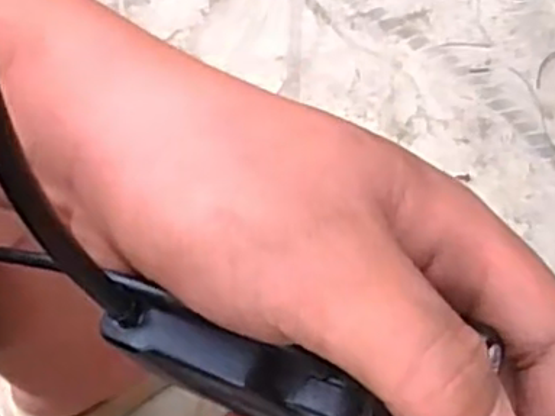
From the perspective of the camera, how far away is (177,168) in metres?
0.169

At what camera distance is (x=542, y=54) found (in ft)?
2.923

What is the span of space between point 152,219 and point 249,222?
0.073 feet

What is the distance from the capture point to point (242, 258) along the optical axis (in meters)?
0.160

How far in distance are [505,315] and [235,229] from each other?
72 mm

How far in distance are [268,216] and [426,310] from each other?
0.036 metres

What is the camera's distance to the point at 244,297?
16.2cm

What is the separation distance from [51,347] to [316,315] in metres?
0.403

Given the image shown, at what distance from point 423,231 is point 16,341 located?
37.0cm

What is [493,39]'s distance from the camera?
36.01 inches

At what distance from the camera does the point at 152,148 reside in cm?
17.5

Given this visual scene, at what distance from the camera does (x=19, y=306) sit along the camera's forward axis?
45.5cm

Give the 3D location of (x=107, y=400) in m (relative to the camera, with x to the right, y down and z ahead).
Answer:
(-0.146, 0.167, 0.737)

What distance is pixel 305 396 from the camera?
0.192 meters

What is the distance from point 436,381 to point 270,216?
0.045 m

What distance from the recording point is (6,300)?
1.462 feet

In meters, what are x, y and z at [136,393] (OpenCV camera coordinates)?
(-0.123, 0.164, 0.747)

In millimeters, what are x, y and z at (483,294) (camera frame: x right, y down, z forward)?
(49, 21, 189)
